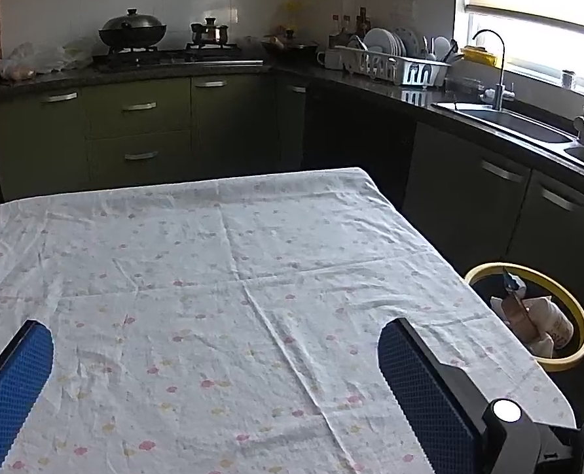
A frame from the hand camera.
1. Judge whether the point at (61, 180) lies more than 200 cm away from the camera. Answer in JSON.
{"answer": false}
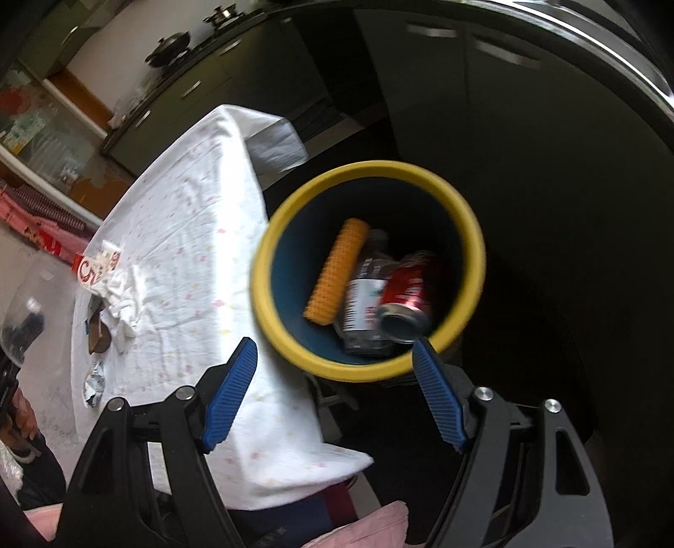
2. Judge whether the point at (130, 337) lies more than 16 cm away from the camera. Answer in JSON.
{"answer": true}
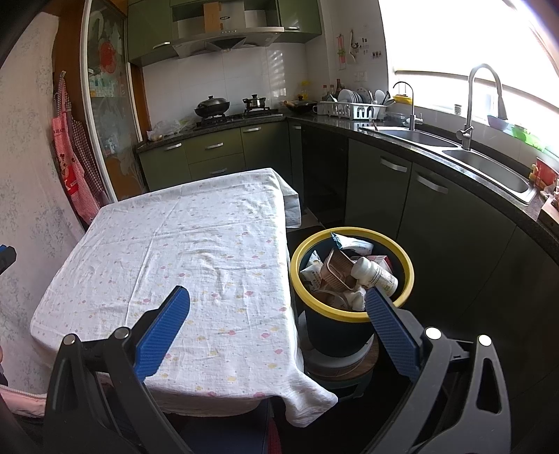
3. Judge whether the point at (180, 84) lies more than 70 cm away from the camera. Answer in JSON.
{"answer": true}
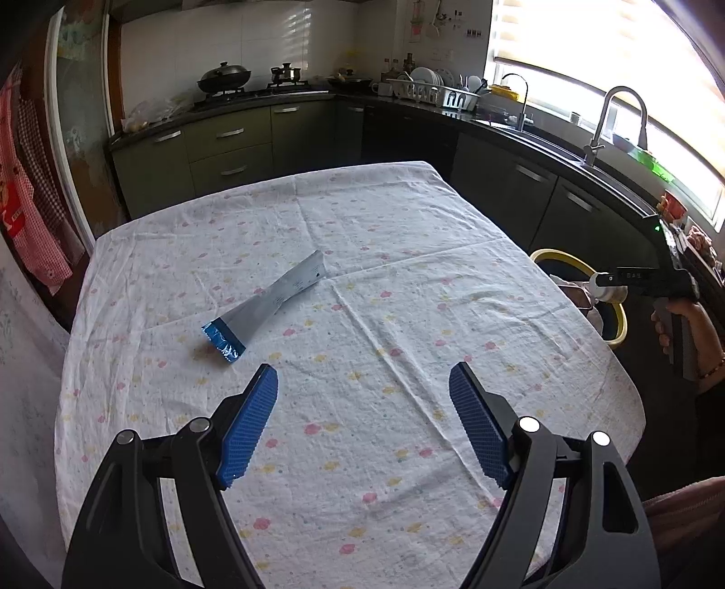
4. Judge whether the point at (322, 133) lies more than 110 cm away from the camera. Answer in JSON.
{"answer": true}
